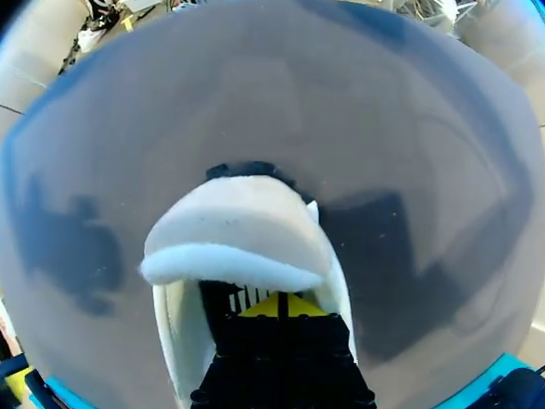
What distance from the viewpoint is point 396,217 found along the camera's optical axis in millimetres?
159

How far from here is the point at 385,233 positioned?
0.158m

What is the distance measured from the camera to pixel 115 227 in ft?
0.520

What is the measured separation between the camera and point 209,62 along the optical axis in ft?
0.538

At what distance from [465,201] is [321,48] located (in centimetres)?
22.2

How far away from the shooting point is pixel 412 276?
0.515 feet

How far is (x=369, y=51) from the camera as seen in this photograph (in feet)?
0.539

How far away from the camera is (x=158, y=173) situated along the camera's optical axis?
0.526ft

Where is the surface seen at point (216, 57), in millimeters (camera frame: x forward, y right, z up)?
(164, -55, 142)

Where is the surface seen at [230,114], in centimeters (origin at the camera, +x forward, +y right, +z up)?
(16.2, -3.5, 7.4)

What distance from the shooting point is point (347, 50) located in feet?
0.539

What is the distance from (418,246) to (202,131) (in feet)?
0.702

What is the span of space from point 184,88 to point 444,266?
30.8 centimetres

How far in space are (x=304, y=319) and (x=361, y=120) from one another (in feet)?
0.523

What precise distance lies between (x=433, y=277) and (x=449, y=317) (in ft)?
0.245

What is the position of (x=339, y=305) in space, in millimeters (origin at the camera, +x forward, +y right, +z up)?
(92, 32, -50)

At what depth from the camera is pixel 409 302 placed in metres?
0.156

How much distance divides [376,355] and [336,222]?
148 mm
